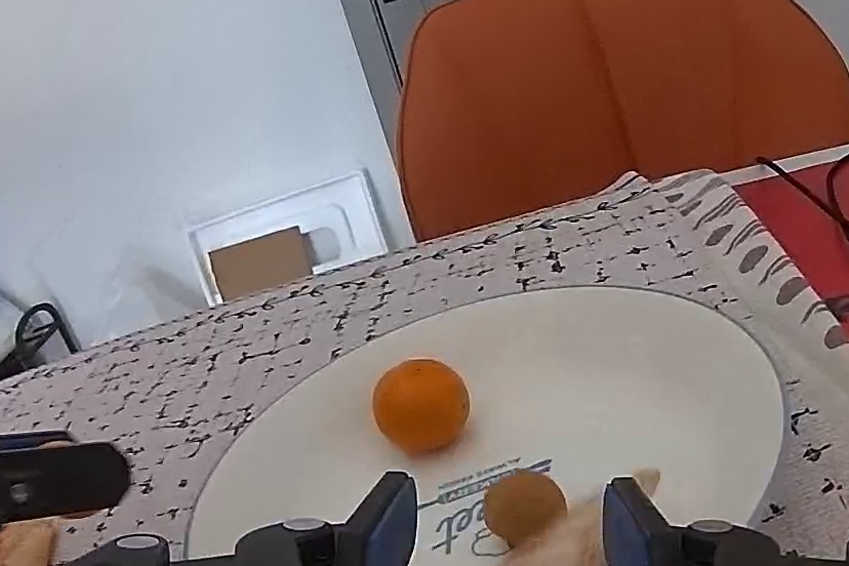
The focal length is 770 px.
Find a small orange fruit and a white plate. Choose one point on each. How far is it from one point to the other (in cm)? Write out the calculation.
Small orange fruit: at (418, 406), depth ≈ 29.4 cm
White plate: at (583, 382), depth ≈ 30.5 cm
Difference across the image ≈ 6.5 cm
Depth difference = 30.5 - 29.4 = 1.1 cm
Total distance = √(difference across the image² + depth difference²) = √(6.5² + 1.1²) = 6.6 cm
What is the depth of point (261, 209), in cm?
174.8
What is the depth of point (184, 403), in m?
0.42
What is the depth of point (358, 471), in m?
0.30
